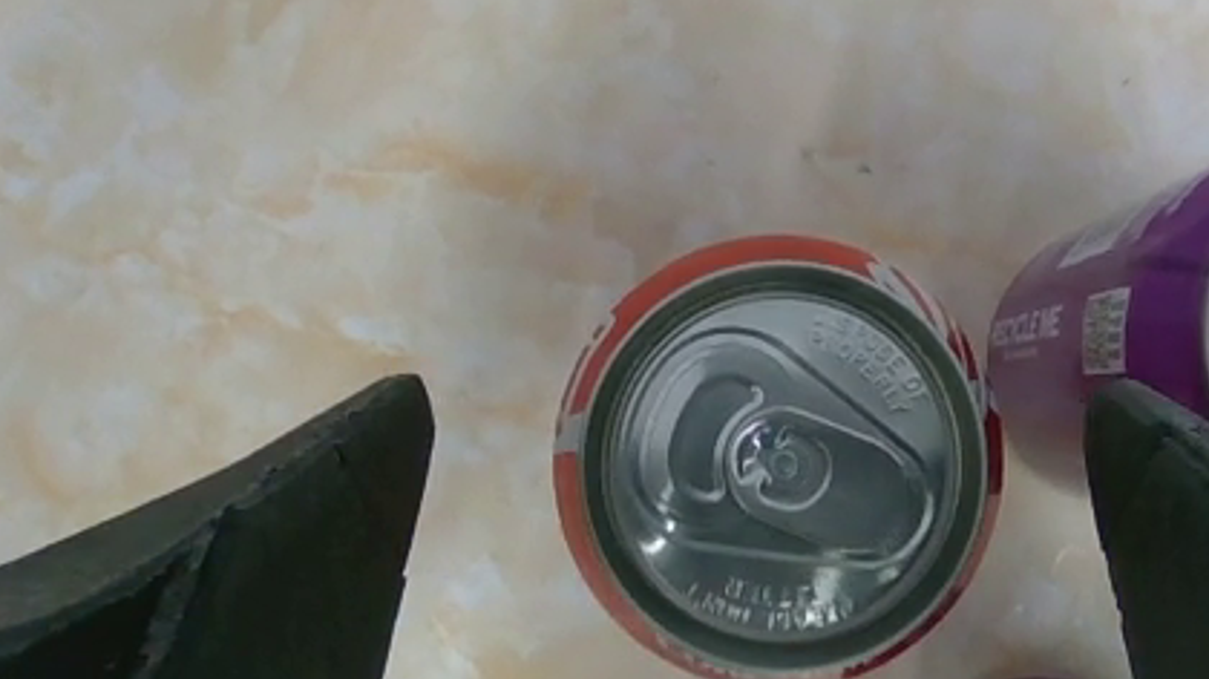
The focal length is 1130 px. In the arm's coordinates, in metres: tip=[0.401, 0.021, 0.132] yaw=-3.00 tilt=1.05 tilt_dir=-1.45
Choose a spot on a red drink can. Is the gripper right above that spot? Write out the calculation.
Red drink can: at (778, 453)
Spot straight below the gripper: (758, 410)
Offset right in the picture ≈ 0.002 m
Offset up in the picture ≈ -0.005 m
Picture right, in the arm's axes = (cos(yaw), sin(yaw)) = (cos(-3.00), sin(-3.00)) = (-0.990, -0.141)
Picture up, in the arm's axes = (-sin(yaw), cos(yaw)) = (0.141, -0.990)
Move = offset right · picture right + offset up · picture up = 0.002 · (-0.990, -0.141) + (-0.005) · (0.141, -0.990) = (-0.003, 0.005) m
Target = tip + move = (0.401, 0.021) + (-0.003, 0.005) = (0.398, 0.026) m
Distance to move = √((-0.003)² + 0.005²) = 0.006 m
Lined up (within 0.02 m)? 0.006 < 0.02, so yes
